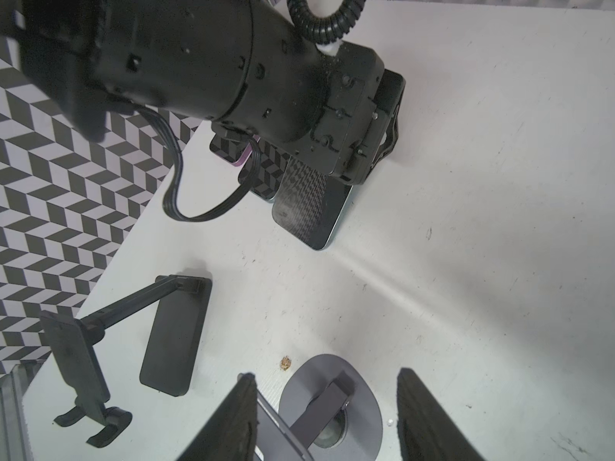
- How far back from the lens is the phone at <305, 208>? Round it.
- approximately 0.26 metres
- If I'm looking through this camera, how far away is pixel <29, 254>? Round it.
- approximately 0.38 metres
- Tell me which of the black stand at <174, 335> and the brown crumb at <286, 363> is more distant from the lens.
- the black stand
